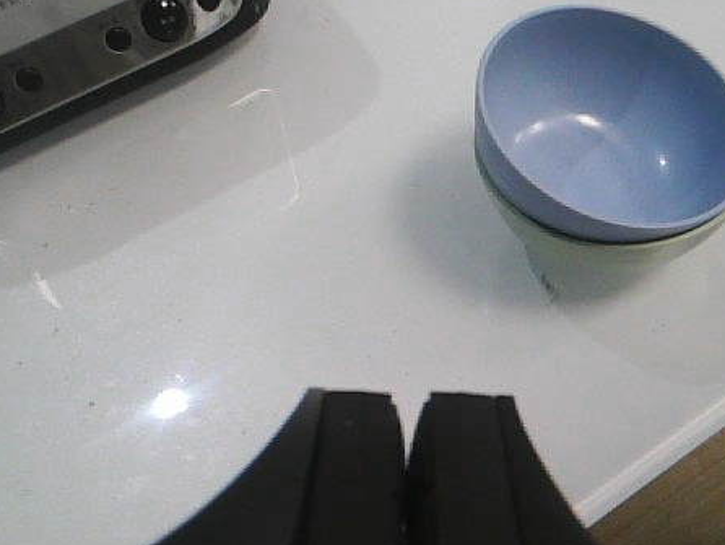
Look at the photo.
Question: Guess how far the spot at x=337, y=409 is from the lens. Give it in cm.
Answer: about 10.8 centimetres

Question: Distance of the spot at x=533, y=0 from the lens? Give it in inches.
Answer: about 20.6 inches

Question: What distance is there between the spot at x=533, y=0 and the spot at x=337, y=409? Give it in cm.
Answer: about 47.5 centimetres

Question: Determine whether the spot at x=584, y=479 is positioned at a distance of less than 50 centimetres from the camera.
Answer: yes

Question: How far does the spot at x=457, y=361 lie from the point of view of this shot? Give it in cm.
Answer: about 38.7 centimetres

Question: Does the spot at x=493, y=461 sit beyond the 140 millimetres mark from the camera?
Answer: no

